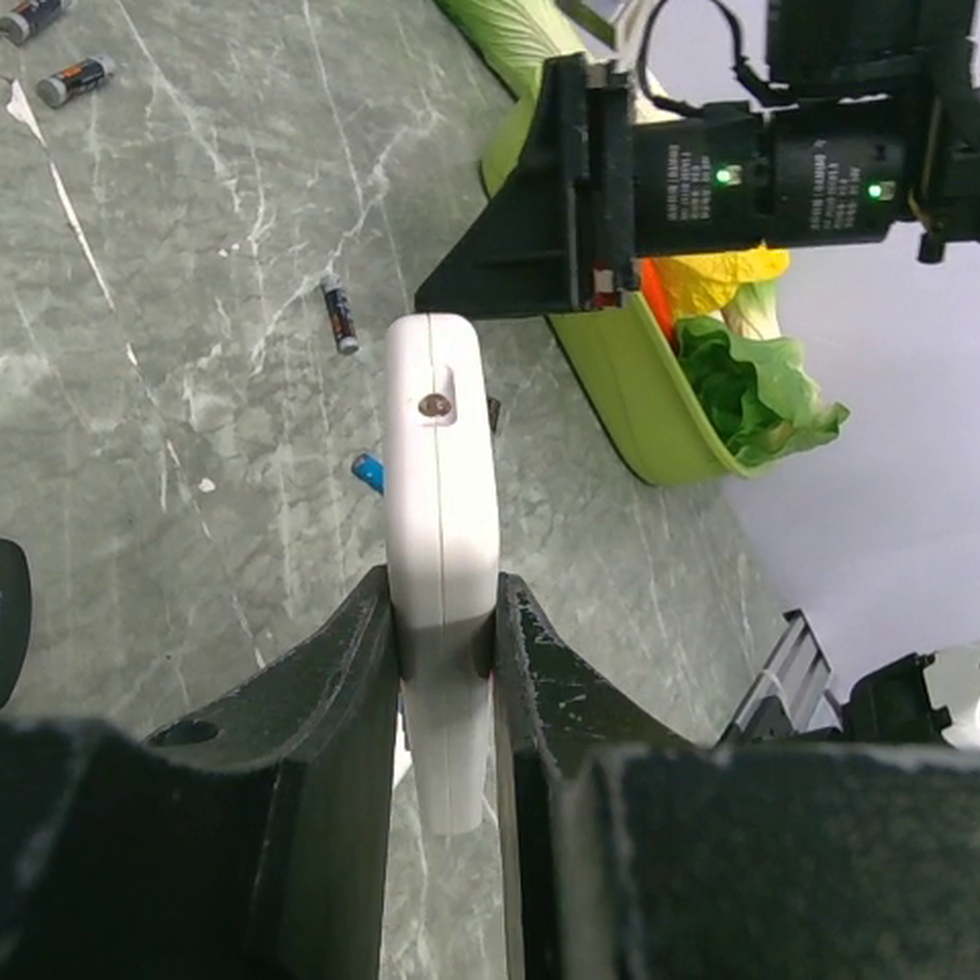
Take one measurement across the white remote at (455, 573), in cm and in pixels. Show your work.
True span ≈ 1.6 cm
Edge pixels: (389, 577), (499, 572)
Span in the image = √((499 − 389)² + (577 − 572)²) = 110 px
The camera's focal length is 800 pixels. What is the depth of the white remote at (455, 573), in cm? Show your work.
Depth = focal length × true span ÷ span in the image = 800 × 1.6 ÷ 110 = 11.6 cm
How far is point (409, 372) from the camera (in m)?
0.128
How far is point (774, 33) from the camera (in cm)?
30.2
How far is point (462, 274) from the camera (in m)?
0.356
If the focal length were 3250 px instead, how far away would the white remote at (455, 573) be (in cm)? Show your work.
Depth = focal length × true span ÷ span in the image = 3250 × 1.6 ÷ 110 = 47.3 cm
